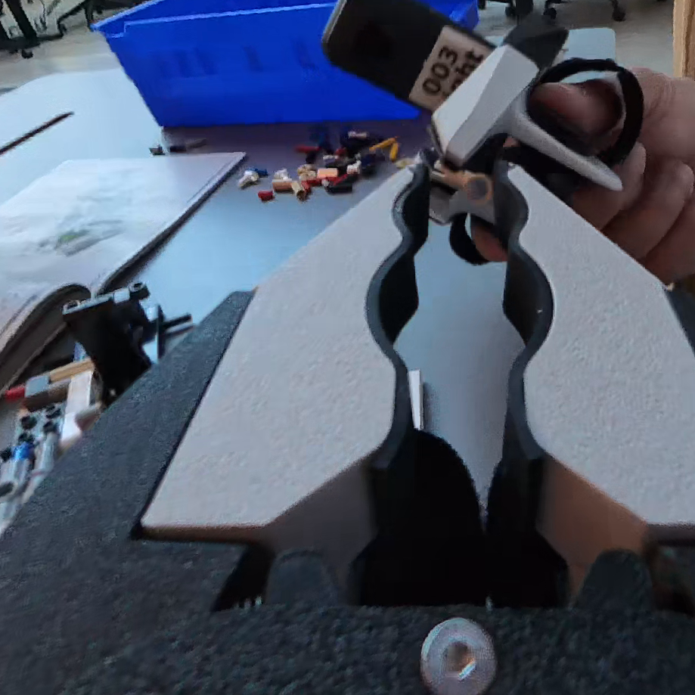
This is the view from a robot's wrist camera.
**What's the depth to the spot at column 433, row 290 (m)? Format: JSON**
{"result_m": 0.320}

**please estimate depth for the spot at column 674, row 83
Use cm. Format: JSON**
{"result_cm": 22.7}

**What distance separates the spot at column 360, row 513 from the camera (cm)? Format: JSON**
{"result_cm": 7.5}

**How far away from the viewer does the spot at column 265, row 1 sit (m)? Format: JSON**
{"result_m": 0.667}

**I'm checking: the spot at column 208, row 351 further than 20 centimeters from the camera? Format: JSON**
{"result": false}

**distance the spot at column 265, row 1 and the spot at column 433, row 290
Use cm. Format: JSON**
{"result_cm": 52.3}

